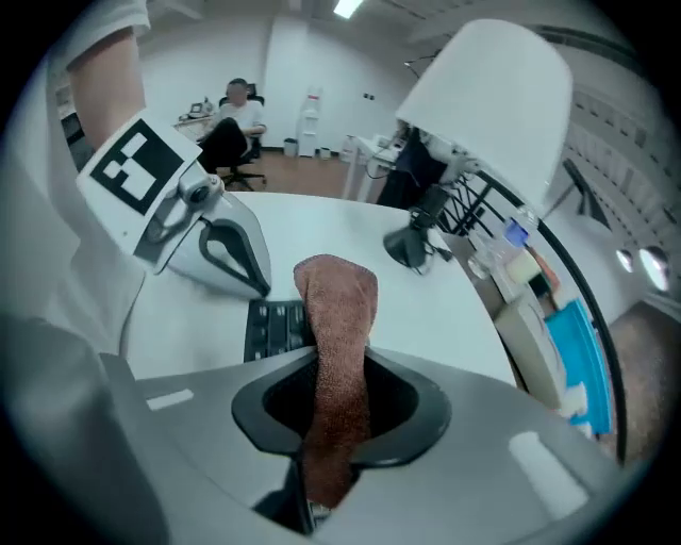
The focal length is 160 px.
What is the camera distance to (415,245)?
0.247 m

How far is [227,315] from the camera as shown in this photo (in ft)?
0.518

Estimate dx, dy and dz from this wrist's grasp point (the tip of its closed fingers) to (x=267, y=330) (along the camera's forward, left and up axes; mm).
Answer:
(40, 68, -8)

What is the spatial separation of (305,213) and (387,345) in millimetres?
272

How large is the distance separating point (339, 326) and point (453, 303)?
255mm

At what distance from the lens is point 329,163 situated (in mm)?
2530

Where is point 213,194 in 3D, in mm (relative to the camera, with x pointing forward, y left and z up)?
(114, 116, 67)

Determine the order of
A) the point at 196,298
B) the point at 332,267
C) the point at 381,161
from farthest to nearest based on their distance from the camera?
the point at 381,161 > the point at 196,298 > the point at 332,267

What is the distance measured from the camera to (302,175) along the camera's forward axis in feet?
6.579

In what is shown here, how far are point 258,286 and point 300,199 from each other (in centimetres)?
24.5

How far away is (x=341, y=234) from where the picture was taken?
0.950ft

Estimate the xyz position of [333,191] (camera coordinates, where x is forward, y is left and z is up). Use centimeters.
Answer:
(188.2, 11.1, 97.5)

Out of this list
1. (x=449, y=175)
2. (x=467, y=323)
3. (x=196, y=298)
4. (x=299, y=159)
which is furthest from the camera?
(x=299, y=159)

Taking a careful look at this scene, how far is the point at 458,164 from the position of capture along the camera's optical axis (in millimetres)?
173

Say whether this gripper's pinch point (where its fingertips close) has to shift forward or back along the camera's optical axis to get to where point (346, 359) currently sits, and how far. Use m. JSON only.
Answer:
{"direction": "back", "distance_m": 0.025}

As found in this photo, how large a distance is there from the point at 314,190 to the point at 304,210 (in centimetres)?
172.5

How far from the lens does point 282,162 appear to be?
2.194m

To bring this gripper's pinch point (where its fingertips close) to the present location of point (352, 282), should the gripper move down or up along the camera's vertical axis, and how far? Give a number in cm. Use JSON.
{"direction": "up", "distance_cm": 4.3}

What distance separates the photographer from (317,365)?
0.086 meters

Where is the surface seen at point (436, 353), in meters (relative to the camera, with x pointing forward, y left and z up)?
(0.186, -0.129, -0.116)

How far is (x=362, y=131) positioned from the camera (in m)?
2.387

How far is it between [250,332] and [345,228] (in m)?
0.238

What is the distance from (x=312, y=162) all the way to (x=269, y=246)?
285.0cm

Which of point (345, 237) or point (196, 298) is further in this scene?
point (345, 237)

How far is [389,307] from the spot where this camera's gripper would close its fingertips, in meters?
0.134

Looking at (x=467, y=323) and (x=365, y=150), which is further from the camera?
(x=365, y=150)

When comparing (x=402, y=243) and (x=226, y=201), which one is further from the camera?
(x=402, y=243)
